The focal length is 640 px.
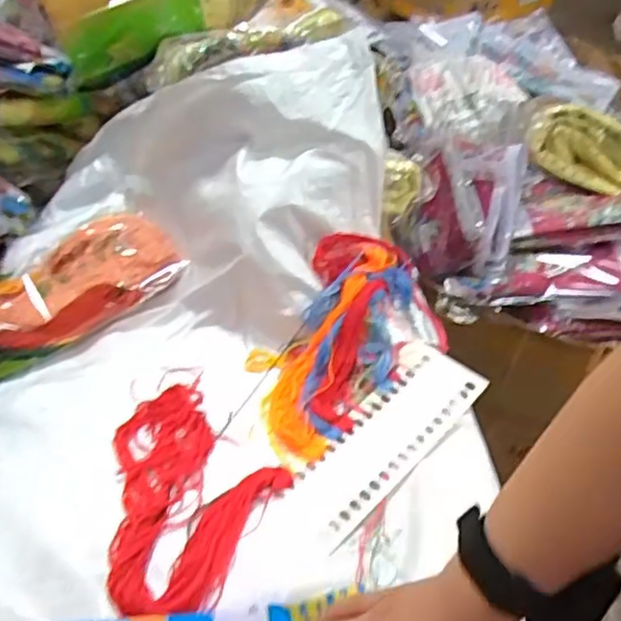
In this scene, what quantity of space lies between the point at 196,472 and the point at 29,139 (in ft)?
1.736

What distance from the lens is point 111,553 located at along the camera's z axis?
531mm

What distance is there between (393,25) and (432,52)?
133 mm

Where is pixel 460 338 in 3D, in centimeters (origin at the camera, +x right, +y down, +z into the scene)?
(26.8, 5.0, 113.5)

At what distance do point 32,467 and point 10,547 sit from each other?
7.3cm

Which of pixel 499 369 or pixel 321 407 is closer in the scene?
pixel 321 407

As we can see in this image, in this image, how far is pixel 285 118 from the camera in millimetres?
716

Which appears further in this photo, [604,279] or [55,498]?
[604,279]

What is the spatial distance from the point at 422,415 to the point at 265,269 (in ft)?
0.753

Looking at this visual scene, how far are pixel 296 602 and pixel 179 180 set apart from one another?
0.492 meters

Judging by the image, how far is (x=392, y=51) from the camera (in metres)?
1.785

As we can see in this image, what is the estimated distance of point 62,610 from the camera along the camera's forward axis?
49.9 centimetres

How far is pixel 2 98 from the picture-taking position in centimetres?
76.8

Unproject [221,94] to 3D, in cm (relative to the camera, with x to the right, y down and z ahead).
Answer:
(-9.8, -23.8, 70.5)

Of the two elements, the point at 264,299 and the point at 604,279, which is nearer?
the point at 264,299

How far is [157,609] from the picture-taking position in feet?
1.643

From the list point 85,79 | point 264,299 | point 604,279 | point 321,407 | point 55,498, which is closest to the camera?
point 55,498

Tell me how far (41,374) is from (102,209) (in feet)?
0.773

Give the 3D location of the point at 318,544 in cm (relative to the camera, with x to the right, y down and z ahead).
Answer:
(0.7, 20.3, 55.8)

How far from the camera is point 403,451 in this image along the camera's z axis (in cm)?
61.6

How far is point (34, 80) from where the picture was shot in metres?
0.761

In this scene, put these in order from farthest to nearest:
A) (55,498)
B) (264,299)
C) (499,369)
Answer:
(499,369) → (264,299) → (55,498)

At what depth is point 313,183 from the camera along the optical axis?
719mm
